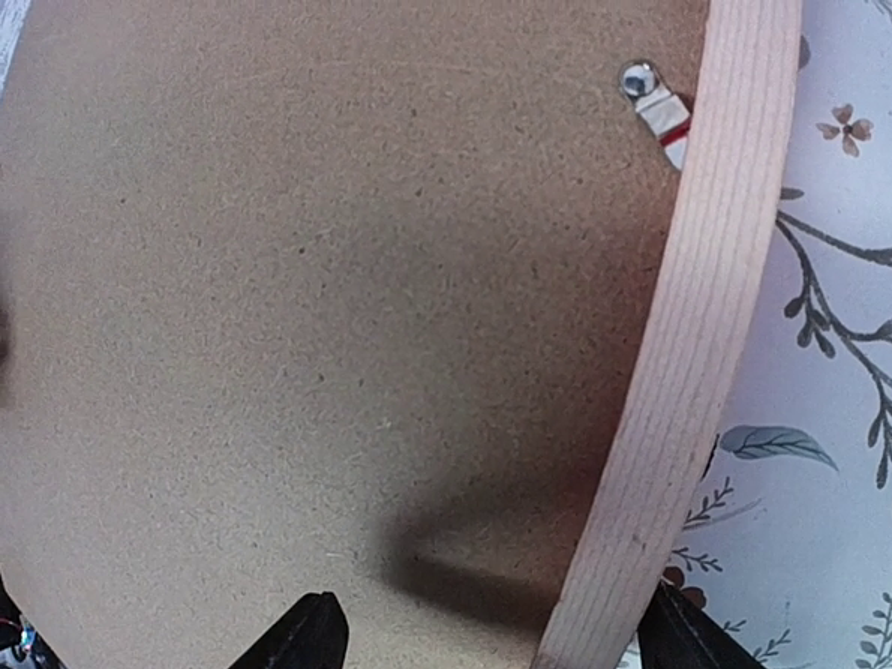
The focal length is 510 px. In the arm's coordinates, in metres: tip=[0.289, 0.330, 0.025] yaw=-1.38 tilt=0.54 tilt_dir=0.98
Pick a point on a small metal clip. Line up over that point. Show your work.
Small metal clip: at (657, 105)
Going straight down, the gripper lands at: (508, 595)
Error right in the image: about 0.032 m
Error up in the image: about 0.100 m
Image right, in the arm's axes = (cos(yaw), sin(yaw)) = (cos(-1.38), sin(-1.38)) = (0.190, -0.982)
Image up, in the arm's axes = (-sin(yaw), cos(yaw)) = (0.982, 0.190)
Move = error right * image right + error up * image up = 0.032 * (0.190, -0.982) + 0.100 * (0.982, 0.190) = (0.104, -0.012) m
New position = tip + move = (0.289, 0.330) + (0.104, -0.012) = (0.393, 0.318) m
Distance to move = sqrt(0.104^2 + (-0.012)^2) = 0.105 m
Lined up before moving (within 0.02 m)? 0.105 >= 0.02, so no
